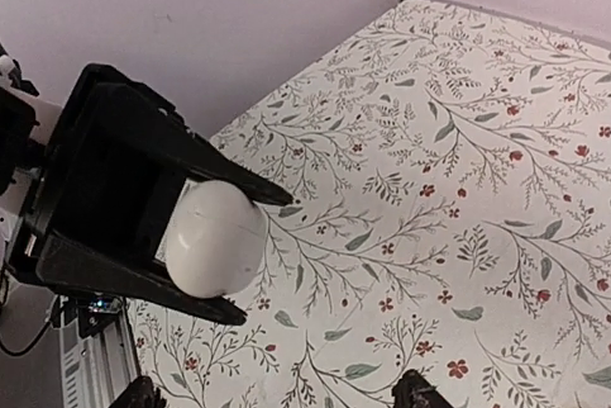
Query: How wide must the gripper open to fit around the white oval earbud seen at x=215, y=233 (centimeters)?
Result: About 3.3 centimeters, judging by the image.
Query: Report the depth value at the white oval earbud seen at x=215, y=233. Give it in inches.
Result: Estimated at 5.2 inches.
